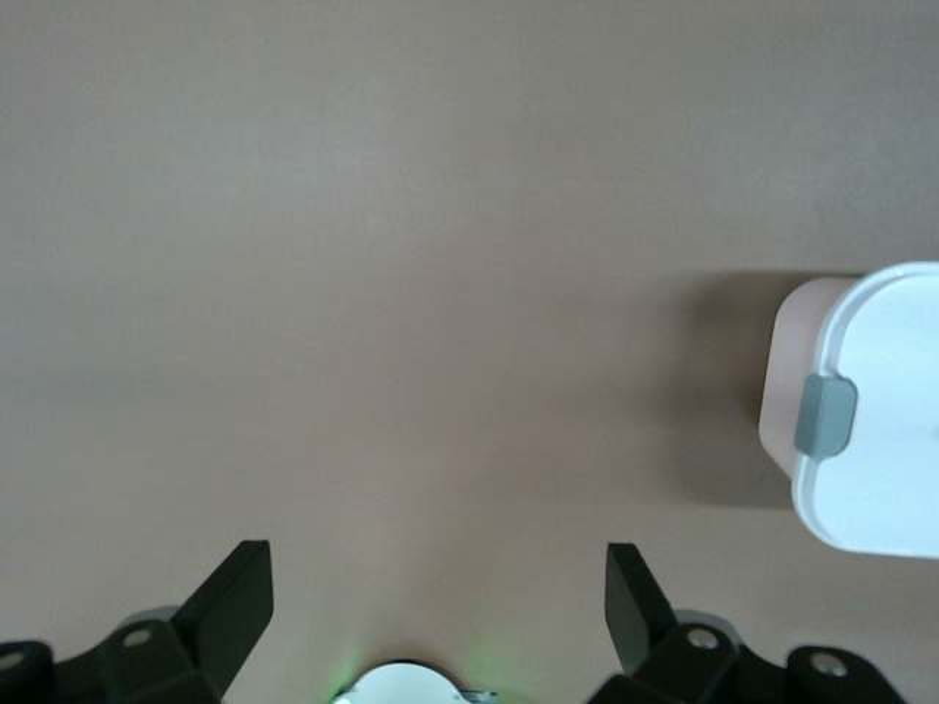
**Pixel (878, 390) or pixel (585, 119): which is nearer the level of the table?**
pixel (585, 119)

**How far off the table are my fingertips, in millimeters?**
442 millimeters

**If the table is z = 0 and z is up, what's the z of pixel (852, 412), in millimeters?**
164 millimeters

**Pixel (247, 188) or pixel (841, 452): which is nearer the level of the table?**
pixel (247, 188)

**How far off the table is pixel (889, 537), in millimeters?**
158 millimeters

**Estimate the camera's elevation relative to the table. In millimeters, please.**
586 millimeters

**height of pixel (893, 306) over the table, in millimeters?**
161 millimeters

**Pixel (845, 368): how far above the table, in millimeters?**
162 millimeters

